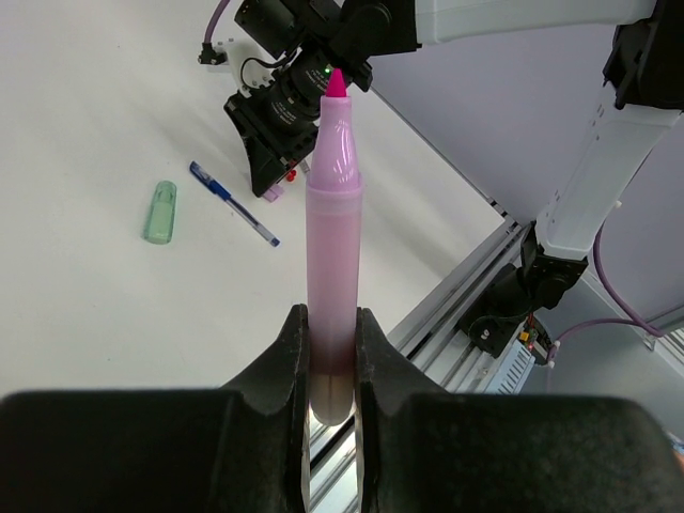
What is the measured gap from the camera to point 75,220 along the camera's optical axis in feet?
1.335

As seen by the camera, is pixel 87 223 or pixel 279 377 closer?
pixel 279 377

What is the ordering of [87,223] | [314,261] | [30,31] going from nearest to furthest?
[314,261]
[87,223]
[30,31]

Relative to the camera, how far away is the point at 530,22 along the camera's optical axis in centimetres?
33.5

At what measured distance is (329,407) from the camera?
0.412 ft

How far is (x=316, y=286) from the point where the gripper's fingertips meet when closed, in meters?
0.039

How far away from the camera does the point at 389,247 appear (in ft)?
1.953

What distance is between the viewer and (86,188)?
0.432 m

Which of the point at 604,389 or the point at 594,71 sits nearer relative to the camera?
the point at 604,389

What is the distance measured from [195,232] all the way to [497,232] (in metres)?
0.541

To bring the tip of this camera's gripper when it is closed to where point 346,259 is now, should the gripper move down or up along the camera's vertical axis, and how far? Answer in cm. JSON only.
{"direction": "up", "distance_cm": 2.0}

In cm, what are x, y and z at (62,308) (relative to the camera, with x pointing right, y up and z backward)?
(-24.3, -4.1, -35.7)

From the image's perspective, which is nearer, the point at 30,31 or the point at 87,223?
the point at 87,223

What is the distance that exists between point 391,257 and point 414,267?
0.038 metres

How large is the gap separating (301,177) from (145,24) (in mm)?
353

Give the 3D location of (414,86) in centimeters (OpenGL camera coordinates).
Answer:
(15.1, 37.5, -89.2)

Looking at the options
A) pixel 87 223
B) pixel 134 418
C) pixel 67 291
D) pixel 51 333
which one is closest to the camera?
pixel 134 418

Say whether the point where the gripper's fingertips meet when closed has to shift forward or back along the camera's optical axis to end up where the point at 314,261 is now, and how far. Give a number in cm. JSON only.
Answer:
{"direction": "back", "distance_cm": 4.0}

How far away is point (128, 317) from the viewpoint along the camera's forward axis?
378 millimetres

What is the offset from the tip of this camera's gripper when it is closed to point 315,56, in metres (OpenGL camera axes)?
(-0.024, 0.211, -0.239)

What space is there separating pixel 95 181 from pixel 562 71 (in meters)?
0.742

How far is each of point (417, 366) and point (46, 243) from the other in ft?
1.363

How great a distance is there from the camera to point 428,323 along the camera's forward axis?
1.802 ft

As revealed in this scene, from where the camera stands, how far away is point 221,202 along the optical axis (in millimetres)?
503

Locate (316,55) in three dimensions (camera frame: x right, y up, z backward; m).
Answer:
(-0.025, 0.192, -0.388)

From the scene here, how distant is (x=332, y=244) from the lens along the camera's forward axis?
0.344ft

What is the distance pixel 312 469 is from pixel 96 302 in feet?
0.809
